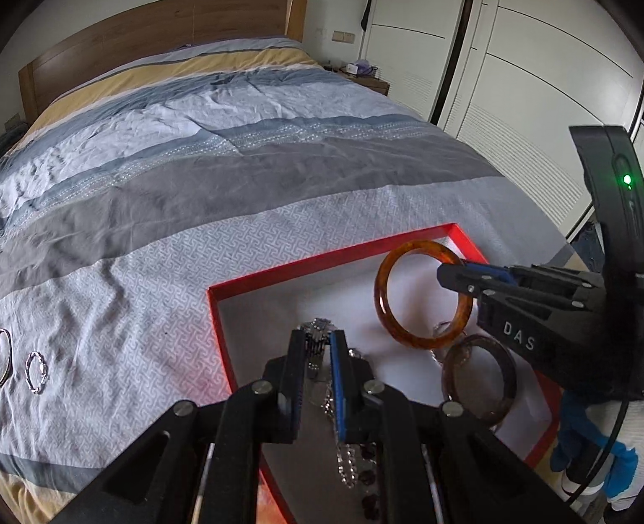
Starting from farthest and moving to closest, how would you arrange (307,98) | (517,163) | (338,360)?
(517,163), (307,98), (338,360)

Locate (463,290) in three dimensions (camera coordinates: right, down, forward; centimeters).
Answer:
(9.1, 1.8, 14.7)

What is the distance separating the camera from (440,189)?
0.31 metres

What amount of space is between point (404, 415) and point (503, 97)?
4.268 ft

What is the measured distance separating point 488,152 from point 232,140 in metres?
1.16

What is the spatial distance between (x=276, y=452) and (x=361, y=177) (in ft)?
0.91

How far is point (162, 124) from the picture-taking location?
390 mm

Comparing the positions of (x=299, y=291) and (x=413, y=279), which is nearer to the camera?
(x=299, y=291)

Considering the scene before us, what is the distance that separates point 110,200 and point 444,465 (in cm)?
37.1

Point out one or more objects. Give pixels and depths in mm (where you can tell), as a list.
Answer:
- red box [322, 260]: 166 mm
- amber bangle [422, 298]
- silver metal watch [316, 330]: 134 mm
- dark brown bangle [481, 382]

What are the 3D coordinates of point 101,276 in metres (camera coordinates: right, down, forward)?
(-0.198, 0.011, 0.168)

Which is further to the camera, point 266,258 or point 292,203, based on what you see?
point 292,203

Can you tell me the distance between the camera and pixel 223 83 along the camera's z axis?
0.62 metres

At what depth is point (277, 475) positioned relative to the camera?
10.8cm

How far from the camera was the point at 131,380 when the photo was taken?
0.414 ft

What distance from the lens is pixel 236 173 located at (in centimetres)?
27.4

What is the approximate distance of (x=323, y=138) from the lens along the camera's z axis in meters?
0.36

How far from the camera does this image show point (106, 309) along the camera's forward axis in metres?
0.15
